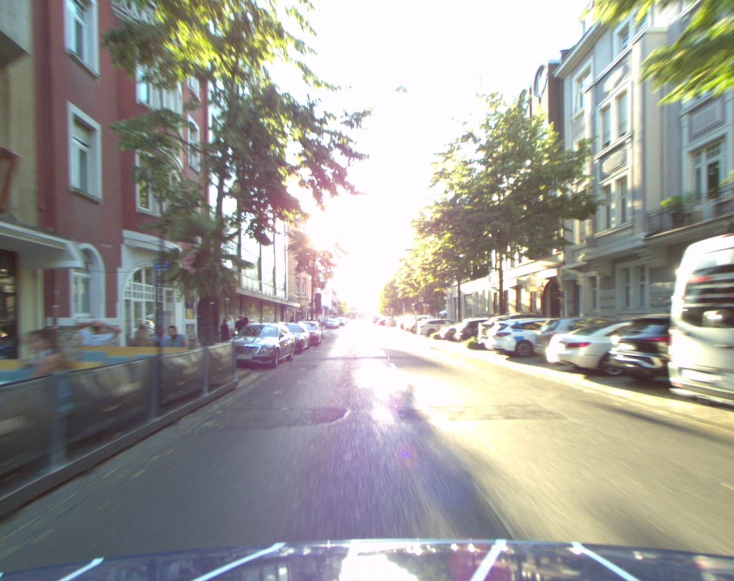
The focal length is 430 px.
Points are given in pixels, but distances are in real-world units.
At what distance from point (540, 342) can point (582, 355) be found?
3.41 metres

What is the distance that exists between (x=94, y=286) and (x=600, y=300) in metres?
21.9

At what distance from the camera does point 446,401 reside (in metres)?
8.40

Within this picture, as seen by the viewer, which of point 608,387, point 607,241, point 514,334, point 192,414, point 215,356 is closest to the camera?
point 192,414

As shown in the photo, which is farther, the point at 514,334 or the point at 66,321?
the point at 514,334

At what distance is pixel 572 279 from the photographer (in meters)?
24.2

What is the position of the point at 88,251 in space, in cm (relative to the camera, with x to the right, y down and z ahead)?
(-784, -107, 1201)

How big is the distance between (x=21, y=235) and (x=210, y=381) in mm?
4479

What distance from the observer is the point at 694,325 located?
249 inches

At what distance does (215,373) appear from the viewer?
821cm

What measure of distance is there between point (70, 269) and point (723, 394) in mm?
12064

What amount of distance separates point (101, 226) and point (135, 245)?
5.40ft

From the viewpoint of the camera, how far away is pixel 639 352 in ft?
28.9

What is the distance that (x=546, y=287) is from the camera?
92.9 ft

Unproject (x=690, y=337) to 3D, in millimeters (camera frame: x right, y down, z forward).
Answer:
(4591, 686, 6201)

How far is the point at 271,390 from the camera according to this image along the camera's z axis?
33.2ft

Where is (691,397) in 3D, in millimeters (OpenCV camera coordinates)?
(4566, 1521, 6068)

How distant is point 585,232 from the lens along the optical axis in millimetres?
24090

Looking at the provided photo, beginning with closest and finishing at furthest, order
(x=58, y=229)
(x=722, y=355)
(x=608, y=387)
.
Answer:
(x=722, y=355) < (x=608, y=387) < (x=58, y=229)

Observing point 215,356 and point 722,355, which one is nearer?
point 722,355

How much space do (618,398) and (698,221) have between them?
10750mm

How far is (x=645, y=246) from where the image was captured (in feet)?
56.8
